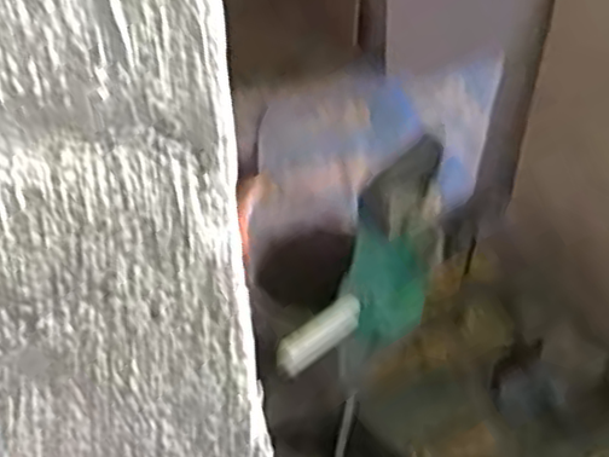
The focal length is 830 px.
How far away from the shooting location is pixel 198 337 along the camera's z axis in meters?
0.391

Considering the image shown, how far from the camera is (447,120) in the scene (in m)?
2.317

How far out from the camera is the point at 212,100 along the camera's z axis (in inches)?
12.81

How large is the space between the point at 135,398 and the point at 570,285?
1544 millimetres

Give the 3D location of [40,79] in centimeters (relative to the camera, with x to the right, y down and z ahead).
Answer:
(-9.0, -5.1, 29.6)

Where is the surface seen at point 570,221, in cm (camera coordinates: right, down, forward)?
(61.0, -1.4, 185.6)

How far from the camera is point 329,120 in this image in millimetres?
2653

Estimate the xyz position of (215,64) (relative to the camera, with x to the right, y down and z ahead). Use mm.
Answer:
(-32, -61, 316)

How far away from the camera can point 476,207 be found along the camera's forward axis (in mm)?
2072

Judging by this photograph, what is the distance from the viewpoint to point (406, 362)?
6.284 ft

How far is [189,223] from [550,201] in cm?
167.5

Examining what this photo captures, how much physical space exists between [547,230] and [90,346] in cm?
166.2

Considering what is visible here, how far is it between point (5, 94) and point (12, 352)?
118 mm

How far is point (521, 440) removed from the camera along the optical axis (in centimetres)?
159.5

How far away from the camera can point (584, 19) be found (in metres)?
1.838

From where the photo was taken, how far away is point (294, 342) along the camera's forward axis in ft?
3.065

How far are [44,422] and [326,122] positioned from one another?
7.598 ft
